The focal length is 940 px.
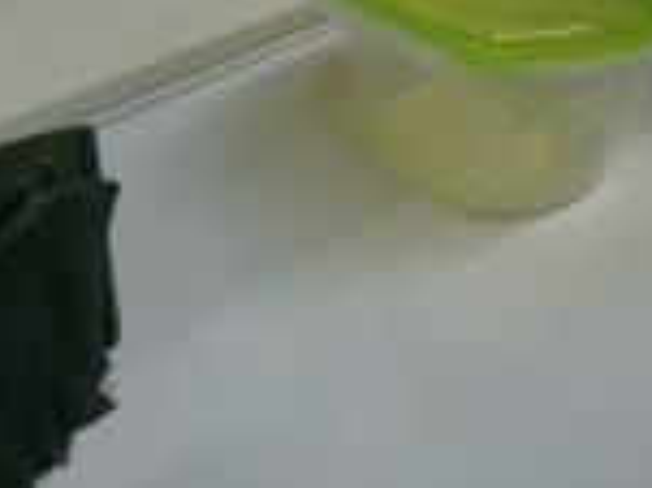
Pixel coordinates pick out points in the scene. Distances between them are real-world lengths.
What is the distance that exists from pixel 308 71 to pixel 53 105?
8.1 cm

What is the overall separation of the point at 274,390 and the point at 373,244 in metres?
0.053

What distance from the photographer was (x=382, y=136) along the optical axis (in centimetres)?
26.0

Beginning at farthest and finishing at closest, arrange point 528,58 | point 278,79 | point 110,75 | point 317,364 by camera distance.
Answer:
point 278,79 > point 110,75 > point 317,364 > point 528,58

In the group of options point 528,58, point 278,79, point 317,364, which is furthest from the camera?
point 278,79

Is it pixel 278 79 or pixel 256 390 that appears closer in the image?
pixel 256 390

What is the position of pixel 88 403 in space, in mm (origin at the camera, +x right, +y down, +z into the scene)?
(-21, 14, 93)

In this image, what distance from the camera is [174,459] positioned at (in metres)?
0.202

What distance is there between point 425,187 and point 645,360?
78mm

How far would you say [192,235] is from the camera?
0.251m

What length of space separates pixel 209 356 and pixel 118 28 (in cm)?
12.8

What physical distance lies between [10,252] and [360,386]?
14.3 centimetres

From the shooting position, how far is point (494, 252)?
245mm

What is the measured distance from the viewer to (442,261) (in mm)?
243

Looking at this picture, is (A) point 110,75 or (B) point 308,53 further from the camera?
(B) point 308,53

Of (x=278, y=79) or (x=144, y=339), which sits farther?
(x=278, y=79)

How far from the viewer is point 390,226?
0.832 feet

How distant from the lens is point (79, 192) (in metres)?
0.087

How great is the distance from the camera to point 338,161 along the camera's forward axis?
27.4cm

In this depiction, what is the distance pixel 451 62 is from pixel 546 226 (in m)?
0.070

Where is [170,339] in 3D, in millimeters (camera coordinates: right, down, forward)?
(-34, 21, 226)

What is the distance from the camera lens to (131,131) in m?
0.286

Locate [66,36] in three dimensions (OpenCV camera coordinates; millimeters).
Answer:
(-78, -64, 297)
